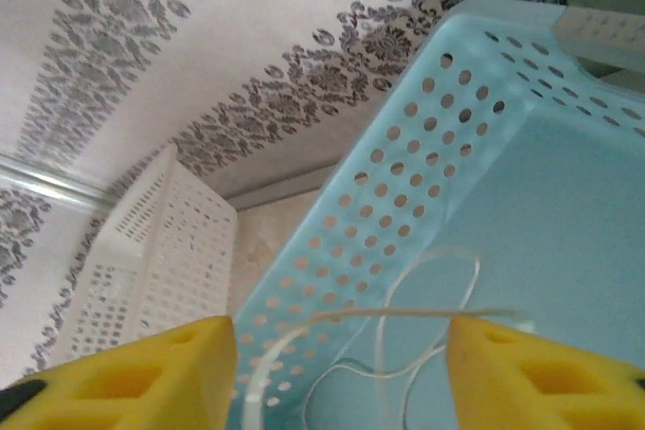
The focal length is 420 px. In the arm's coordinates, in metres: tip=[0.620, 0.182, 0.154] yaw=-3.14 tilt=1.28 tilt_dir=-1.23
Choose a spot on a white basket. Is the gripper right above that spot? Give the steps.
White basket: at (156, 273)
Where the gripper would land: (587, 408)
Error right in the picture: about -0.273 m
Error up in the picture: about 0.126 m
Picture right, in the arm's axes = (cos(yaw), sin(yaw)) = (cos(-3.14), sin(-3.14)) = (-1.000, -0.002)
Picture up, in the arm's axes = (-sin(yaw), cos(yaw)) = (0.002, -1.000)
Move = error right * picture right + error up * picture up = -0.273 * (-1.000, -0.002) + 0.126 * (0.002, -1.000) = (0.273, -0.125) m
Goal = tip + move = (0.620, 0.182) + (0.273, -0.125) = (0.893, 0.057) m
Length of the move = sqrt(0.273^2 + (-0.125)^2) = 0.300 m
Lined up (within 0.02 m)? 0.300 >= 0.02, so no
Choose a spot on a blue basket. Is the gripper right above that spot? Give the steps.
Blue basket: at (500, 154)
Where the gripper would land: (587, 408)
Error right in the picture: about -0.001 m
Error up in the picture: about 0.132 m
Picture right, in the arm's axes = (cos(yaw), sin(yaw)) = (cos(-3.14), sin(-3.14)) = (-1.000, -0.002)
Picture up, in the arm's axes = (-sin(yaw), cos(yaw)) = (0.002, -1.000)
Move = error right * picture right + error up * picture up = -0.001 * (-1.000, -0.002) + 0.132 * (0.002, -1.000) = (0.001, -0.132) m
Goal = tip + move = (0.620, 0.182) + (0.001, -0.132) = (0.621, 0.050) m
Length of the move = sqrt(0.001^2 + (-0.132)^2) = 0.132 m
Lined up (within 0.02 m)? 0.132 >= 0.02, so no
